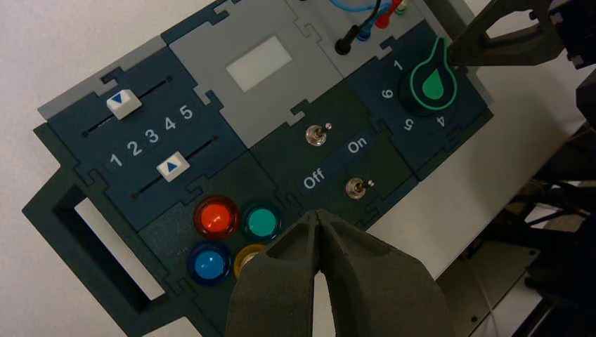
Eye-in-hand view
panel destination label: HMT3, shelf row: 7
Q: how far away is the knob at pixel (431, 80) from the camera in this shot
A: Roughly 0.247 m.
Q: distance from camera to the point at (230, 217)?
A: Roughly 0.223 m.
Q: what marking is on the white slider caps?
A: a blue triangle
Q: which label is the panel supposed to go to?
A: HMT3
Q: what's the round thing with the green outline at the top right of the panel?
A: it's a dark rotary dial with a green teardrop-shaped pointer on it.
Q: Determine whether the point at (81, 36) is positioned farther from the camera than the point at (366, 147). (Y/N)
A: Y.
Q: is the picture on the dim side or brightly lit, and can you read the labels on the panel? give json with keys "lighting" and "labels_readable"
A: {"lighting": "dim", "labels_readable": true}
